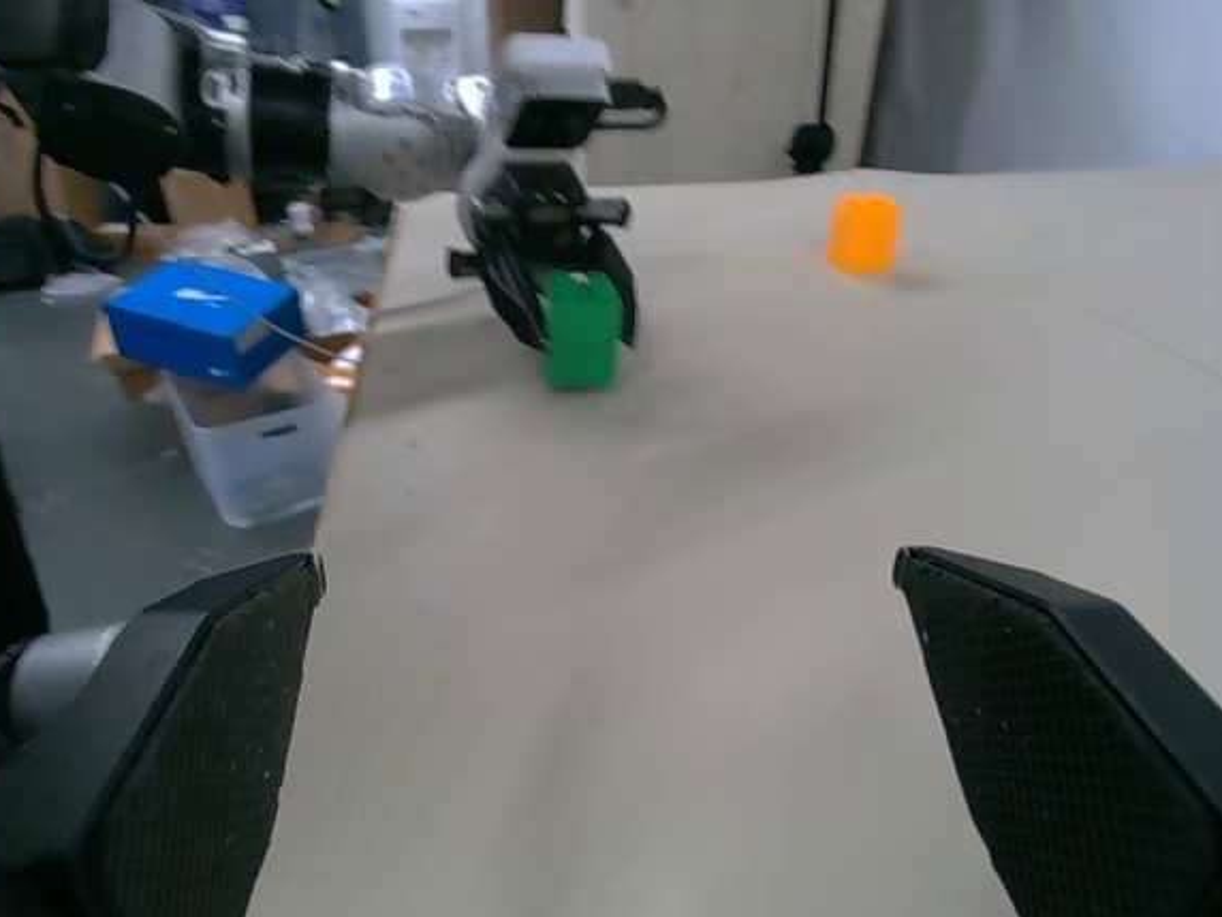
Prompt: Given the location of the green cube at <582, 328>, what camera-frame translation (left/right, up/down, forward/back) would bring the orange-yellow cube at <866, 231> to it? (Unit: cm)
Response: Left: 17.5 centimeters, down: 9.3 centimeters, back: 15.4 centimeters.

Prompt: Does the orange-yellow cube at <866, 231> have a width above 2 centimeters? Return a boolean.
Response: True

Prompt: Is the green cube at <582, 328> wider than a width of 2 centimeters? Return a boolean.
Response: True

